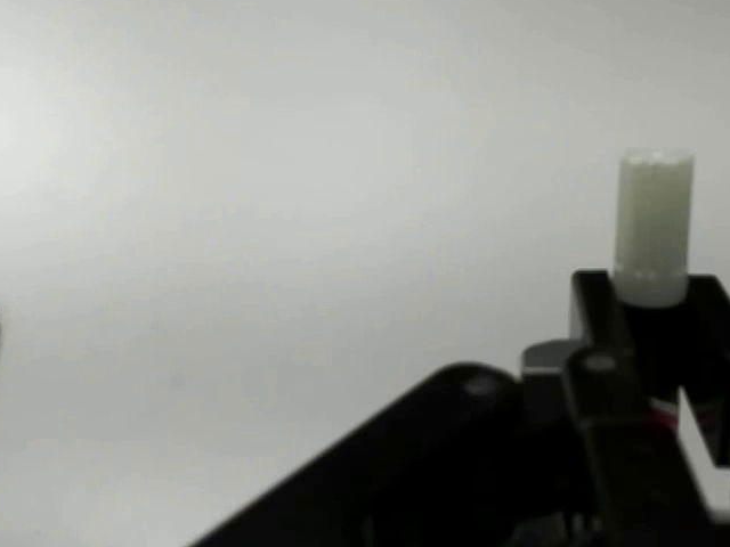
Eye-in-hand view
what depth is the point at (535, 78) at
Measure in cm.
~51.7 centimetres.
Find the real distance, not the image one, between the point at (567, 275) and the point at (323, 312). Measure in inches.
~5.2 inches.
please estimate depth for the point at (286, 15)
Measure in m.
~0.508 metres.
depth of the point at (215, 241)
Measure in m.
~0.409 metres.
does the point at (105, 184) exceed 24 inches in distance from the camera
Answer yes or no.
No.
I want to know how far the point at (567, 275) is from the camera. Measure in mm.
~432 millimetres.
